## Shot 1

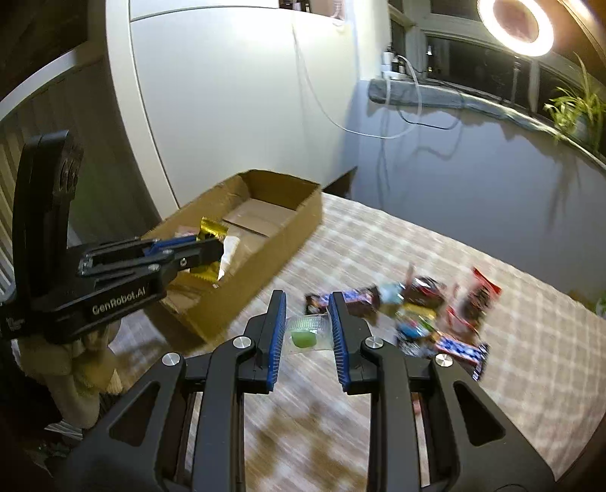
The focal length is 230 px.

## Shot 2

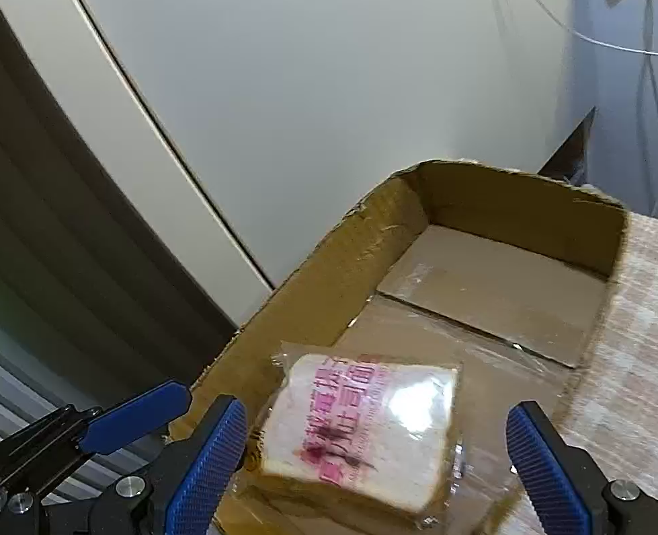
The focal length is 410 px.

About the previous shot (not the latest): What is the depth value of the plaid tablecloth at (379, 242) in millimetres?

320

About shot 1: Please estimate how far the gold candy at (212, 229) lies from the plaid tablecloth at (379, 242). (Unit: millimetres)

228

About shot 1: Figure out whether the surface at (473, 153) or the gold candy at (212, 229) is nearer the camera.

gold candy at (212, 229)

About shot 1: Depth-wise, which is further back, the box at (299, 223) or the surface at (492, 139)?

surface at (492, 139)

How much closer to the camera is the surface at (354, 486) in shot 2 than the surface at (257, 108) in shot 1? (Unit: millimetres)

238

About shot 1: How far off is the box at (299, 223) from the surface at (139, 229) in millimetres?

383

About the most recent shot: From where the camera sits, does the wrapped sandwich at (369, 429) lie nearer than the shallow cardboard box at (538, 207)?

Yes

